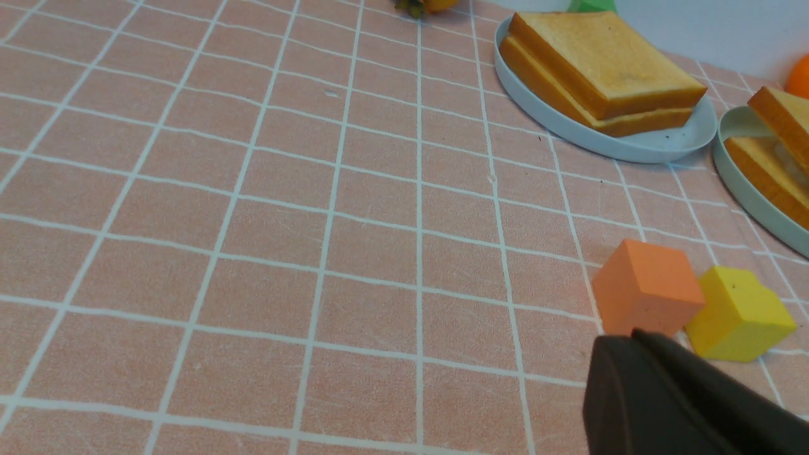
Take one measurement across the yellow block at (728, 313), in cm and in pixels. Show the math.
True span ≈ 5.2 cm
Edges: (701, 276), (759, 355)
Span in pixels = sqrt((759 - 701)^2 + (355 - 276)^2) = 98 px
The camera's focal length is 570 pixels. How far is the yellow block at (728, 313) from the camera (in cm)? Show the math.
Depth = focal length * true span / span in pixels = 570 * 5.2 / 98 = 30.2 cm
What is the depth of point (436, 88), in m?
0.443
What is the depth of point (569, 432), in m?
0.261
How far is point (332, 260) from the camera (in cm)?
28.7
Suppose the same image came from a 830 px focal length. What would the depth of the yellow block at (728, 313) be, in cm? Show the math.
Depth = focal length * true span / span in pixels = 830 * 5.2 / 98 = 44.0 cm
